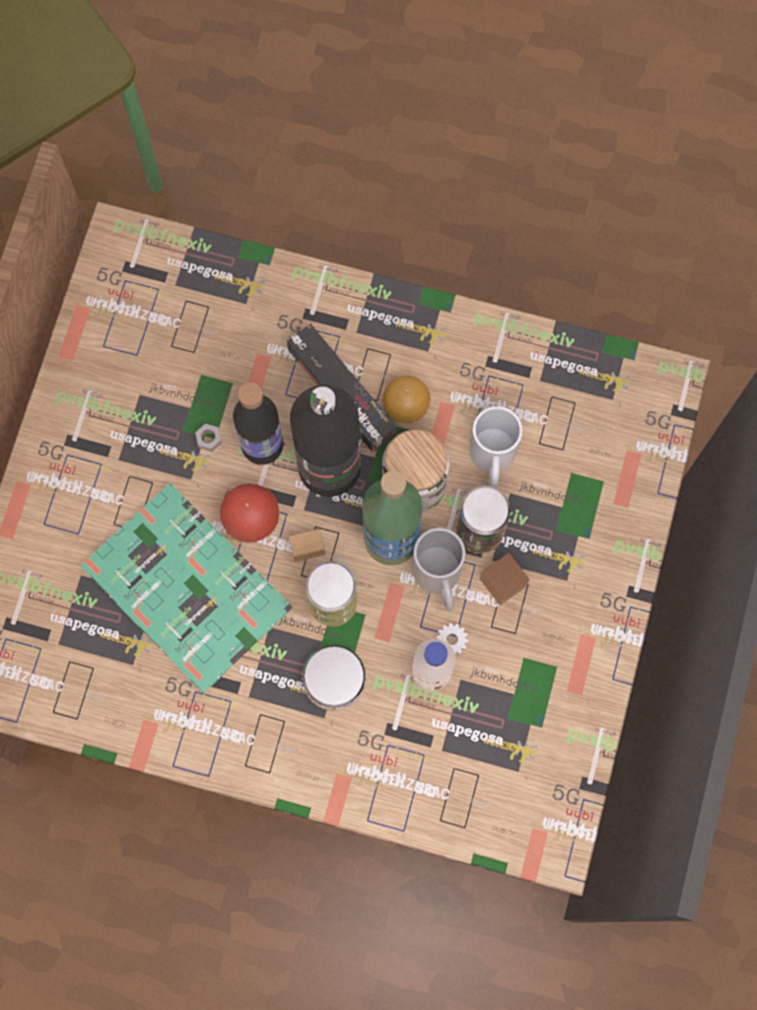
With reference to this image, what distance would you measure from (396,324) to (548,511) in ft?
1.134

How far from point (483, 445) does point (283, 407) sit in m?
0.286

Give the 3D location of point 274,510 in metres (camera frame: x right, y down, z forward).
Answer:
(-0.140, 0.007, 2.266)

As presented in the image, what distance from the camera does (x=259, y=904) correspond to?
2997 mm

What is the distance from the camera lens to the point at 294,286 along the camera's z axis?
240.6 centimetres

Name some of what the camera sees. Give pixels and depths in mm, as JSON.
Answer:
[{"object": "nut", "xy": [208, 445], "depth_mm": 2331}, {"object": "can", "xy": [334, 678], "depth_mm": 2234}]

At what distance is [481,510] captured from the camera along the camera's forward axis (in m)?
2.200

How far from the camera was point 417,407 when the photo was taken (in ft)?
7.567

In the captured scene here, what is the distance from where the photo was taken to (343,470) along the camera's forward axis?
2218mm

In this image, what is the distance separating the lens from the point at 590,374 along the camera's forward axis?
93.48 inches

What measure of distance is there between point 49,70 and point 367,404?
99.8 cm

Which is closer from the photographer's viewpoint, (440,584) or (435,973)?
(440,584)

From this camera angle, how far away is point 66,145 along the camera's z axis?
3.356m

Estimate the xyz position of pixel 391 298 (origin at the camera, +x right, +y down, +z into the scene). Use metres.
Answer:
(0.019, -0.296, 2.402)

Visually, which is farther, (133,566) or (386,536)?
(133,566)

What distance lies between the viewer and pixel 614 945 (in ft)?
9.781

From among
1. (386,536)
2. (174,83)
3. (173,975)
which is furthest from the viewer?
(174,83)

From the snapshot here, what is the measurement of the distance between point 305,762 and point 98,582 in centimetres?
37.5
